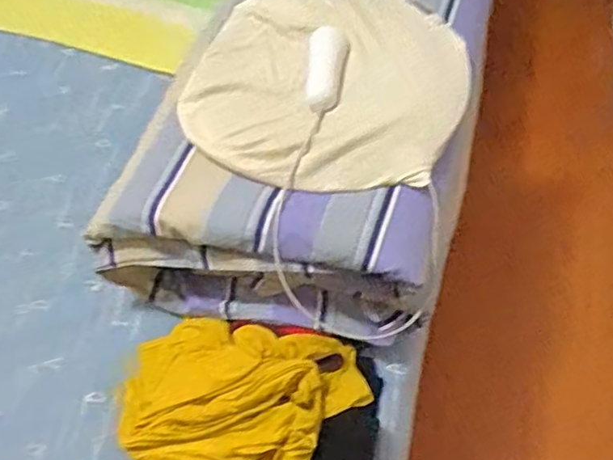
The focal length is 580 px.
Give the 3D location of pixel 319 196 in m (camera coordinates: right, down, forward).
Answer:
(0.019, -0.042, 0.773)

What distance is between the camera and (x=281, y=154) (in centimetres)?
80.3

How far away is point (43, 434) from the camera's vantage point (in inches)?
33.61

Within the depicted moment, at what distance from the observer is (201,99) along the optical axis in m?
0.881

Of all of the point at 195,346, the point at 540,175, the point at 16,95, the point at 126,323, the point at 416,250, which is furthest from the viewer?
the point at 540,175

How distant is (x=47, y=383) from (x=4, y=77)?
0.612 meters

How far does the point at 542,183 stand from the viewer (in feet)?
5.475

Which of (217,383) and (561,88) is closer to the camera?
(217,383)

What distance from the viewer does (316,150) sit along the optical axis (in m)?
0.802

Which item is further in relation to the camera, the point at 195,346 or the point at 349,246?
the point at 195,346

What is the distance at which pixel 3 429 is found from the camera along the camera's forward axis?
86.4 centimetres

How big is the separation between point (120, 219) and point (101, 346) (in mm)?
226

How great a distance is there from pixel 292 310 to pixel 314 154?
223 millimetres

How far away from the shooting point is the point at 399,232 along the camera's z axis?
28.85 inches

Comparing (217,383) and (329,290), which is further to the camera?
(329,290)

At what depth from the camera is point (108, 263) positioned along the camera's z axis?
34.34 inches

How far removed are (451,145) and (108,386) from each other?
0.598m

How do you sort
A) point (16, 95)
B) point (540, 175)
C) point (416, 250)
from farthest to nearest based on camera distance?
point (540, 175) > point (16, 95) > point (416, 250)

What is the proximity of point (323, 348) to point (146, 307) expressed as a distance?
29.7 centimetres

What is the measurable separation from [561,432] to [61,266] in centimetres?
115.7

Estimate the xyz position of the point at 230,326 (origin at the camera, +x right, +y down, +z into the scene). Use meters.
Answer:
(-0.105, 0.140, 0.855)

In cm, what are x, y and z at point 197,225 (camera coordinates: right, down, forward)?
(-13.7, -0.4, 79.5)

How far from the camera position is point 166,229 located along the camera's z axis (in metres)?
0.797
